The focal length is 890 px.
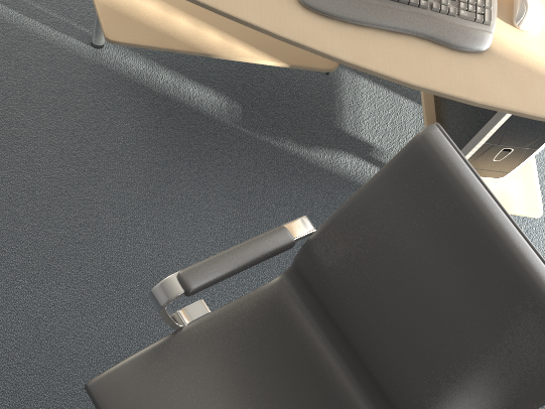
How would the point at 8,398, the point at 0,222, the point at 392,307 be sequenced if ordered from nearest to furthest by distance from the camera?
the point at 392,307
the point at 8,398
the point at 0,222

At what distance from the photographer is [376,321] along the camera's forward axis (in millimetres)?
1712

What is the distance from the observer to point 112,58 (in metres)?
2.68

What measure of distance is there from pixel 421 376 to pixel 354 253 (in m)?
0.26

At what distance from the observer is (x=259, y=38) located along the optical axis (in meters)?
2.51

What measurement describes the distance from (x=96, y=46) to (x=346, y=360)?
51.6 inches

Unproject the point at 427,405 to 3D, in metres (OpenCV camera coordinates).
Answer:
(0.29, 0.37, 1.68)

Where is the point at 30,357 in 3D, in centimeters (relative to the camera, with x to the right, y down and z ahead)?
(-62, 39, 223)

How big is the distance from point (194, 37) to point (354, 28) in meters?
0.59

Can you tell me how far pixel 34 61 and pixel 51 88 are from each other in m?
0.10

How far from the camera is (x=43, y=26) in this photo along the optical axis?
267cm

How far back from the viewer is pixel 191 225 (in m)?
2.51

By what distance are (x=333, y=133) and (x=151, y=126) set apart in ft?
1.86

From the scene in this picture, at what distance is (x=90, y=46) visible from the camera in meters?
2.68

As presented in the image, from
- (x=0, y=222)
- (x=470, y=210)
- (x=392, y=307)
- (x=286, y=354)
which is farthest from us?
(x=0, y=222)

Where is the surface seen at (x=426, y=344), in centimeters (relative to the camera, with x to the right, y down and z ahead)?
(28, 25, 164)

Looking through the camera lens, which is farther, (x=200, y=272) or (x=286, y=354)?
(x=286, y=354)

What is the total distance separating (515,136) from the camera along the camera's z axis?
244 centimetres

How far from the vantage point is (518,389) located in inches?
60.9

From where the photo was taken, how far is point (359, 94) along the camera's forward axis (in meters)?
2.87

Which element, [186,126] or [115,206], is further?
[186,126]

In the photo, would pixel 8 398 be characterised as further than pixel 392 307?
Yes

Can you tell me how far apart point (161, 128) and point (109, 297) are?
0.55m
